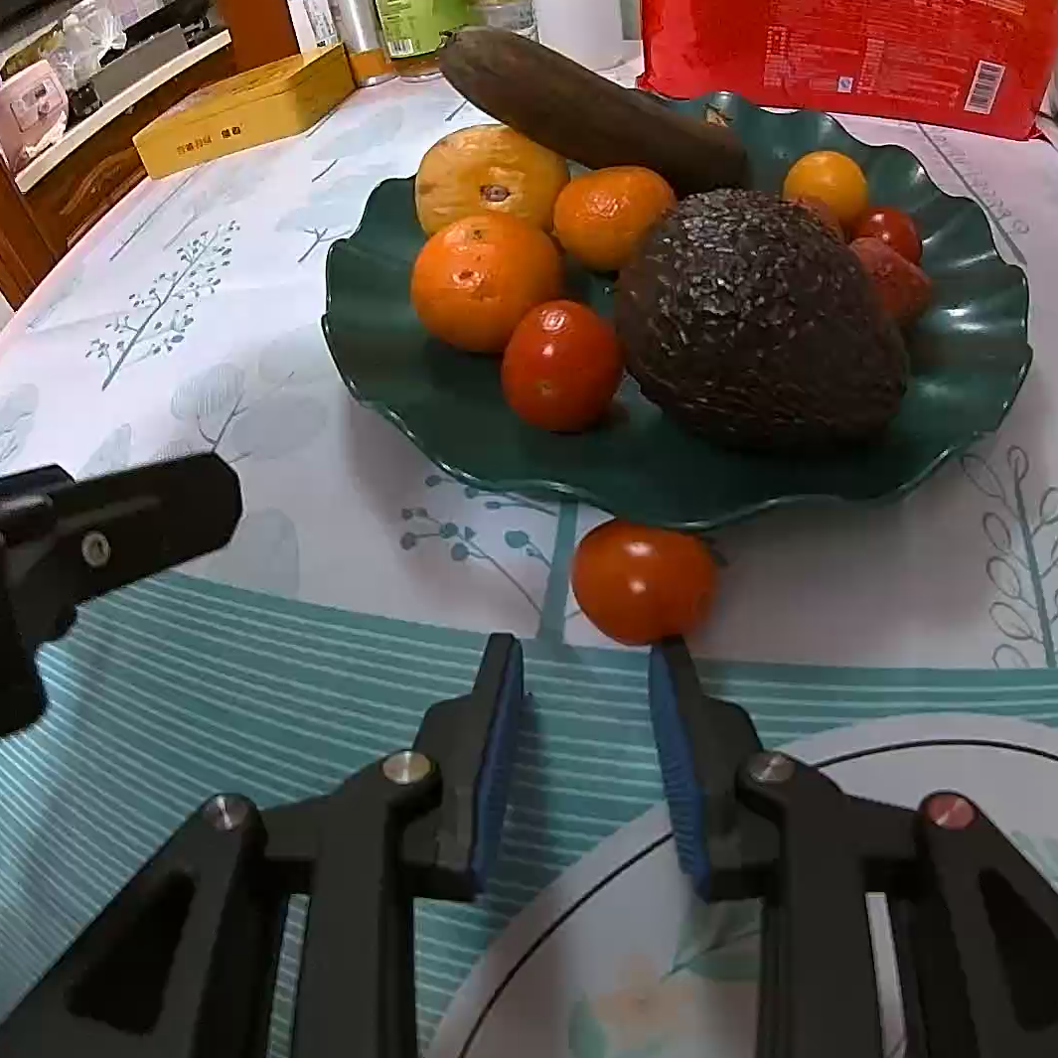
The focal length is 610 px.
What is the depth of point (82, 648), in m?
0.138
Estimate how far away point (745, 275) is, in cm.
11.8
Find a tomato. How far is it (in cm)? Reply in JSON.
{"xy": [645, 582], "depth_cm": 11.5}
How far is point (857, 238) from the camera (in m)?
0.178
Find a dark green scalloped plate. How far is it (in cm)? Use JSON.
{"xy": [645, 470], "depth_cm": 14.0}
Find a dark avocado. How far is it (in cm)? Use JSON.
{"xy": [756, 331], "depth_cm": 11.7}
